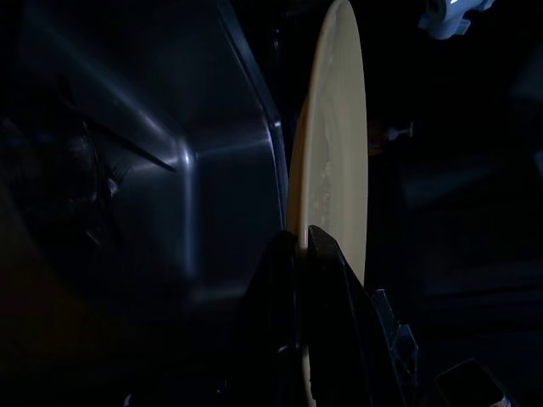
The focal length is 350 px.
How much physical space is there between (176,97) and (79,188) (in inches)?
8.22

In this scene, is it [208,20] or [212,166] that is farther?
[212,166]

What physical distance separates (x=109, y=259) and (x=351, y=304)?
0.451 meters

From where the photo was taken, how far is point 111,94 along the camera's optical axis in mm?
485

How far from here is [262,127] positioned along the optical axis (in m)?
0.622

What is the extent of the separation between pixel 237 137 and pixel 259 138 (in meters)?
0.038

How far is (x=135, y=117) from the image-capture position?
533 millimetres

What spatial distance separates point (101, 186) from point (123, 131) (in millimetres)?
101

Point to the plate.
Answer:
(334,153)

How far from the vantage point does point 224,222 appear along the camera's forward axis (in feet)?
2.048

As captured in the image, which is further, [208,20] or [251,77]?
[251,77]

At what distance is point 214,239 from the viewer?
0.618 meters

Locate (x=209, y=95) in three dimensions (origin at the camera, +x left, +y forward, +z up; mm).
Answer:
(108, 544, 161)

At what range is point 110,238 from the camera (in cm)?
46.0

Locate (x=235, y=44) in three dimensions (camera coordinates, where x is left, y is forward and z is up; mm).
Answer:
(57, 464, 205)

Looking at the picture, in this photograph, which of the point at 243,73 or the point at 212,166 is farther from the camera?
the point at 212,166

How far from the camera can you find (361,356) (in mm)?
64

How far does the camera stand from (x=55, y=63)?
1.308 ft
